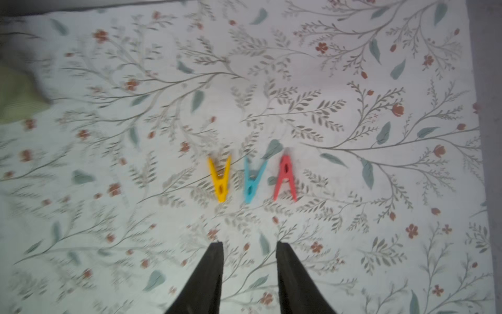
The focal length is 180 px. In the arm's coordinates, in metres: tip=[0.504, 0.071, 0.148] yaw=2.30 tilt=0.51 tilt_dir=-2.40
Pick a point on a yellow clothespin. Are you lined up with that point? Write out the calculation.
Yellow clothespin: at (220, 182)
Where the gripper would land: (250, 201)
Offset right in the image ≈ -0.039 m
Offset up in the image ≈ 0.023 m
Image right, in the arm's axes = (cos(yaw), sin(yaw)) = (cos(2.30), sin(2.30)) = (-0.666, 0.746)
Image up, in the arm's axes = (-sin(yaw), cos(yaw)) = (-0.746, -0.666)
Move = offset right × image right + offset up × image up = -0.039 × (-0.666, 0.746) + 0.023 × (-0.746, -0.666) = (0.009, -0.044) m
Target = tip + move = (0.504, 0.071) + (0.009, -0.044) = (0.513, 0.027) m
Length of the move = √(0.009² + (-0.044)²) = 0.045 m
Lined up (within 0.02 m)? 0.045 ≥ 0.02, so no
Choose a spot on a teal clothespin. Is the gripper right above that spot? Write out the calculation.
Teal clothespin: at (250, 182)
Where the gripper would land: (250, 201)
Offset right in the image ≈ -0.001 m
Offset up in the image ≈ 0.023 m
Image right, in the arm's axes = (cos(yaw), sin(yaw)) = (cos(2.30), sin(2.30)) = (-0.666, 0.746)
Image up, in the arm's axes = (-sin(yaw), cos(yaw)) = (-0.746, -0.666)
Move = offset right × image right + offset up × image up = -0.001 × (-0.666, 0.746) + 0.023 × (-0.746, -0.666) = (-0.016, -0.016) m
Target = tip + move = (0.504, 0.071) + (-0.016, -0.016) = (0.488, 0.055) m
Length of the move = √((-0.016)² + (-0.016)²) = 0.023 m
Lined up (within 0.02 m)? 0.023 ≥ 0.02, so no
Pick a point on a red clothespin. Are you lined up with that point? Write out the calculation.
Red clothespin: at (286, 166)
Where the gripper would land: (250, 201)
Offset right in the image ≈ 0.046 m
Offset up in the image ≈ 0.042 m
Image right, in the arm's axes = (cos(yaw), sin(yaw)) = (cos(2.30), sin(2.30)) = (-0.666, 0.746)
Image up, in the arm's axes = (-sin(yaw), cos(yaw)) = (-0.746, -0.666)
Move = offset right × image right + offset up × image up = 0.046 × (-0.666, 0.746) + 0.042 × (-0.746, -0.666) = (-0.062, 0.006) m
Target = tip + move = (0.504, 0.071) + (-0.062, 0.006) = (0.442, 0.077) m
Length of the move = √((-0.062)² + 0.006²) = 0.062 m
Lined up (within 0.02 m)? 0.062 ≥ 0.02, so no
